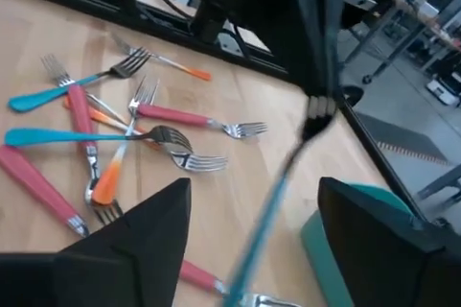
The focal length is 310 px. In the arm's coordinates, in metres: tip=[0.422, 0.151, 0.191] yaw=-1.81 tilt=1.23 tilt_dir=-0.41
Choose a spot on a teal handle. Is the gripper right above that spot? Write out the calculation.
Teal handle: at (21, 137)
Where the gripper would land: below the picture
Error right in the picture: about -0.133 m
Error up in the picture: about 0.134 m
Picture right, in the arm's axes = (cos(yaw), sin(yaw)) = (cos(-1.81), sin(-1.81)) = (-0.237, -0.972)
Picture up, in the arm's axes = (-sin(yaw), cos(yaw)) = (0.972, -0.237)
Move = error right * picture right + error up * picture up = -0.133 * (-0.237, -0.972) + 0.134 * (0.972, -0.237) = (0.162, 0.098) m
Goal = tip + move = (0.422, 0.151) + (0.162, 0.098) = (0.584, 0.249) m
Distance to move = sqrt(0.162^2 + 0.098^2) = 0.189 m
Lined up (within 0.02 m)? 0.189 >= 0.02, so no
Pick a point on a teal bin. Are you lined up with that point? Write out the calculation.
Teal bin: at (330, 278)
Where the gripper would land: below the picture
Error right in the picture: about 0.201 m
Error up in the picture: about 0.075 m
Picture right, in the arm's axes = (cos(yaw), sin(yaw)) = (cos(-1.81), sin(-1.81)) = (-0.237, -0.972)
Picture up, in the arm's axes = (-sin(yaw), cos(yaw)) = (0.972, -0.237)
Move = error right * picture right + error up * picture up = 0.201 * (-0.237, -0.972) + 0.075 * (0.972, -0.237) = (0.025, -0.213) m
Goal = tip + move = (0.422, 0.151) + (0.025, -0.213) = (0.447, -0.062) m
Distance to move = sqrt(0.025^2 + (-0.213)^2) = 0.214 m
Lined up (within 0.02 m)? 0.214 >= 0.02, so no
